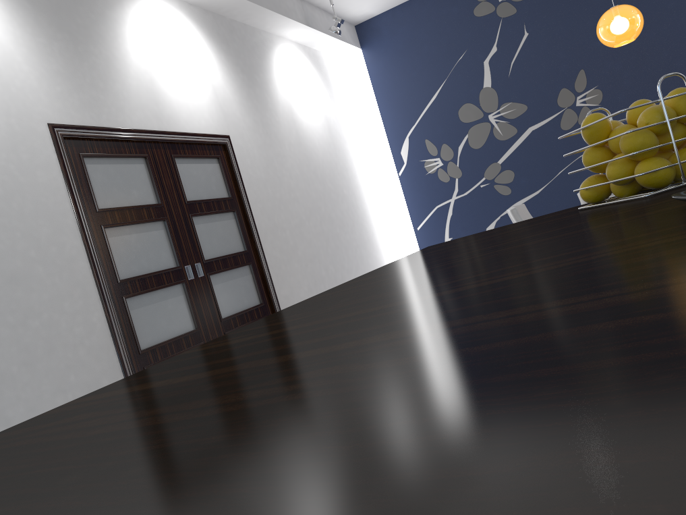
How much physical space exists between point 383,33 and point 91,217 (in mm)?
4966

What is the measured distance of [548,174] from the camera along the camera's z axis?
679cm

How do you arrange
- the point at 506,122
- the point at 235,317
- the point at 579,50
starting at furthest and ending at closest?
1. the point at 506,122
2. the point at 579,50
3. the point at 235,317

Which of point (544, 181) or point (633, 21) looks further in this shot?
point (544, 181)

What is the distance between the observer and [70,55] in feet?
12.2

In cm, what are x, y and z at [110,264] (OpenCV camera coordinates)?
(-140, 4, 361)

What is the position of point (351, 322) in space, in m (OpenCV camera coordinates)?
(0.01, 0.05, 0.49)

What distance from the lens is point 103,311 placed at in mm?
3457

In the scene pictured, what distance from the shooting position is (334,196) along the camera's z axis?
21.3 ft

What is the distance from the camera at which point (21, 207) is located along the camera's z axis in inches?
124

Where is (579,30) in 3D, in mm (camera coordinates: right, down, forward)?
(2545, -2443, 6446)

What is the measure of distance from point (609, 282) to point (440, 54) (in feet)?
23.8

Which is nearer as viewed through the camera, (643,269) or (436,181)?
(643,269)

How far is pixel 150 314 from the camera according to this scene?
12.5ft

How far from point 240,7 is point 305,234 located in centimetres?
212

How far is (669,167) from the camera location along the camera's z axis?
0.93m

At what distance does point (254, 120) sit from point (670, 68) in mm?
4285

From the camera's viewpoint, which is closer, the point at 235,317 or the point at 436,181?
the point at 235,317

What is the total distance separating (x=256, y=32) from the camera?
5.88 meters

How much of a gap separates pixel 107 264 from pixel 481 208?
4.75m

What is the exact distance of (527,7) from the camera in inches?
261

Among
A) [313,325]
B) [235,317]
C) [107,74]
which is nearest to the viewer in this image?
[313,325]

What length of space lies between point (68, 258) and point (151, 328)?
0.71 meters
